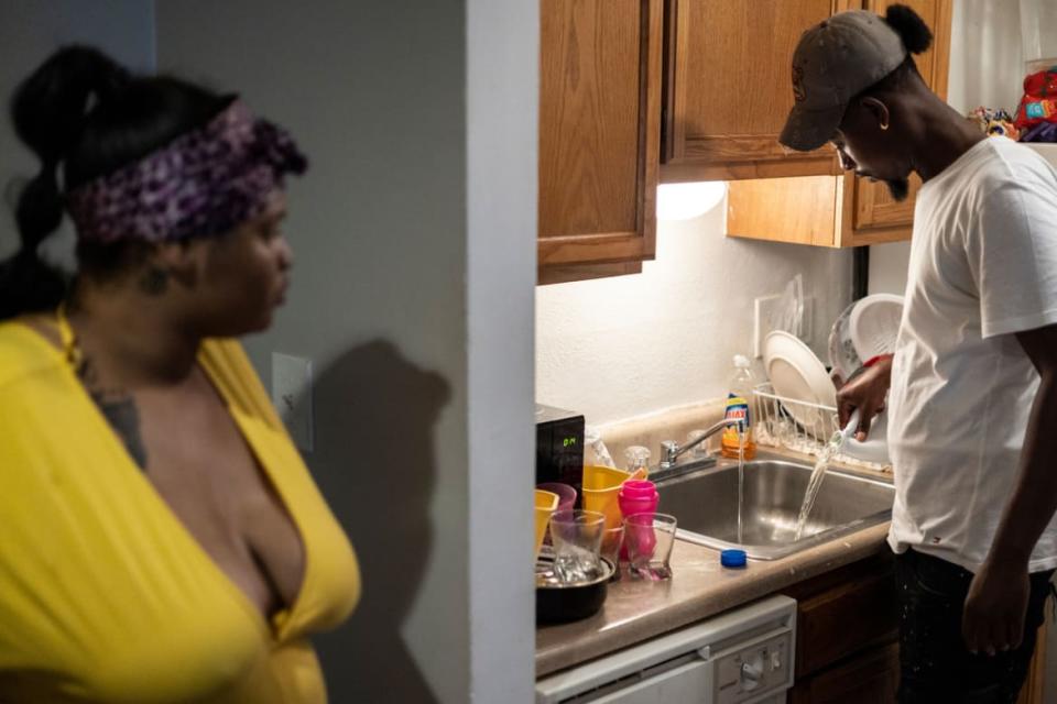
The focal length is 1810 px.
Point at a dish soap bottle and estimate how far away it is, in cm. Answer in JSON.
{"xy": [739, 410], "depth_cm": 336.2}
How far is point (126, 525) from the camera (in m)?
1.74
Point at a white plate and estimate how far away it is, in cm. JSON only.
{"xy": [799, 380], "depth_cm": 341.0}
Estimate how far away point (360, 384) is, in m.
2.23
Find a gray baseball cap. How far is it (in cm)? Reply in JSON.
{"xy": [837, 73], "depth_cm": 264.4}
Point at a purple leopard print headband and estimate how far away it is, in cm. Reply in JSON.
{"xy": [189, 184], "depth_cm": 174.1}
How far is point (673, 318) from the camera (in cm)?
339.4
